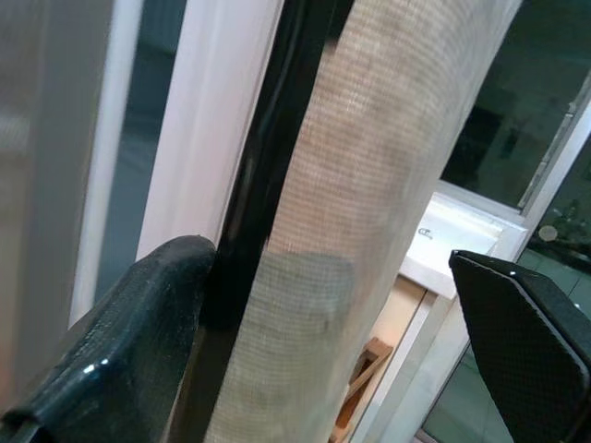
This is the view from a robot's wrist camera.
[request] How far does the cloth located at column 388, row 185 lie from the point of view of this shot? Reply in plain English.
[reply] Somewhere near 9.6 cm.
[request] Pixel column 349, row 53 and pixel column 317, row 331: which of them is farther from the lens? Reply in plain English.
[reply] Pixel column 317, row 331 is the farther one.
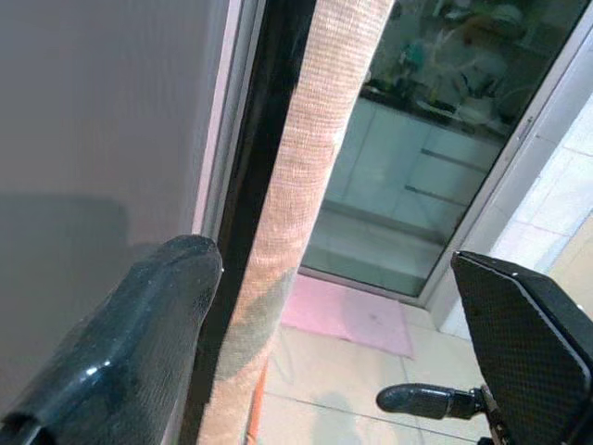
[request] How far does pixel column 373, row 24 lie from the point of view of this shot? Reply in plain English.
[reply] Somewhere near 9.0 cm.
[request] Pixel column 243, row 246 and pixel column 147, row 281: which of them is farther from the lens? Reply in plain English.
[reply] Pixel column 243, row 246 is the farther one.
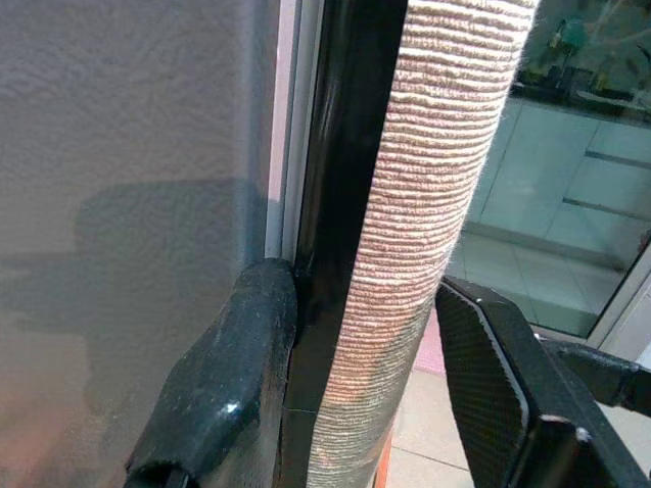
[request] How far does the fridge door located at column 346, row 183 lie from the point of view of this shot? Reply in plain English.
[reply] Somewhere near 7.3 cm.
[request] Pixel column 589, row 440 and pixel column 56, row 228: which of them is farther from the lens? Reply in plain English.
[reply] Pixel column 56, row 228 is the farther one.
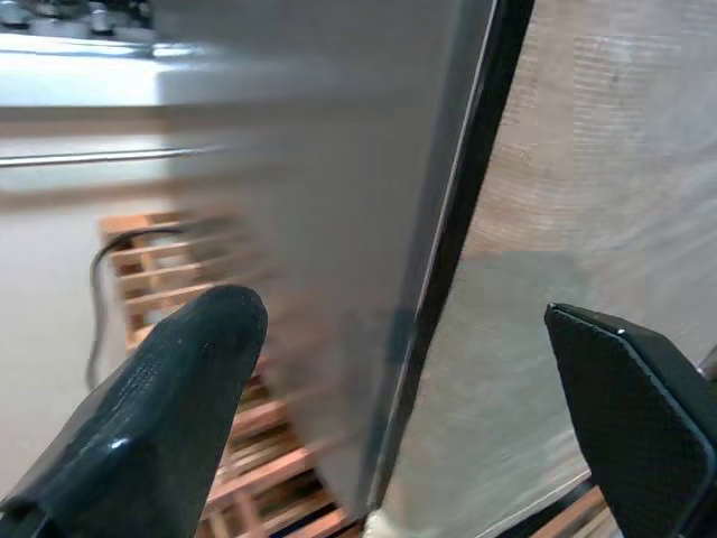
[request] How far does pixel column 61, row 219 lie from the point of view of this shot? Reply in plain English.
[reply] Somewhere near 46.5 cm.
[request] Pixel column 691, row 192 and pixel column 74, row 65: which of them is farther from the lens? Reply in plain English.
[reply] Pixel column 74, row 65 is the farther one.
